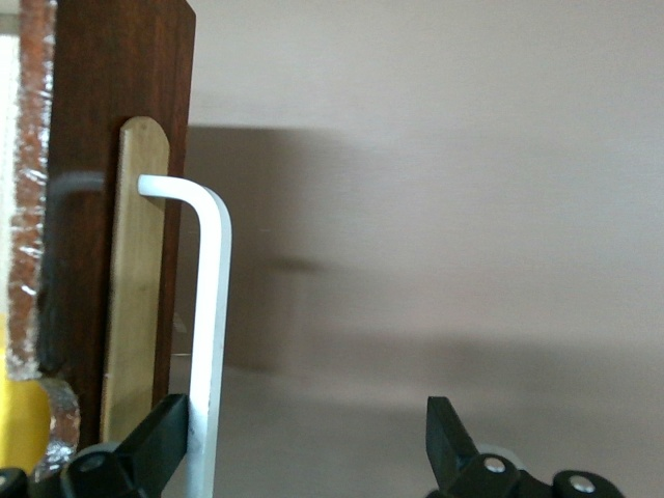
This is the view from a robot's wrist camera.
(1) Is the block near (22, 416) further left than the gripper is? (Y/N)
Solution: Y
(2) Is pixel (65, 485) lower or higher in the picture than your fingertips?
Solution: lower
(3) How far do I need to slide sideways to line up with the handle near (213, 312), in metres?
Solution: 0.033m left
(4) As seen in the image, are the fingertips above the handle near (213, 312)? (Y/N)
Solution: N
